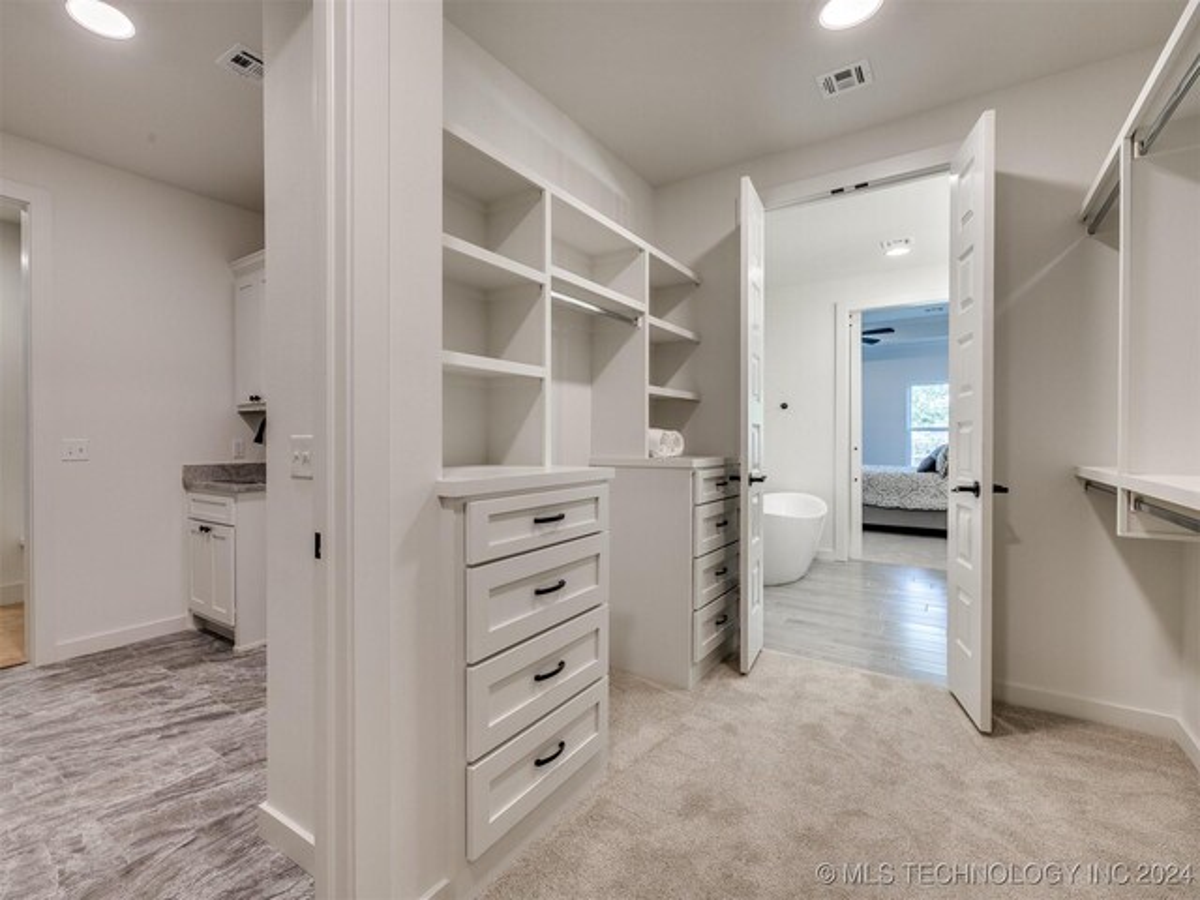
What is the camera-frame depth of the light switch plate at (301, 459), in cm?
140.9
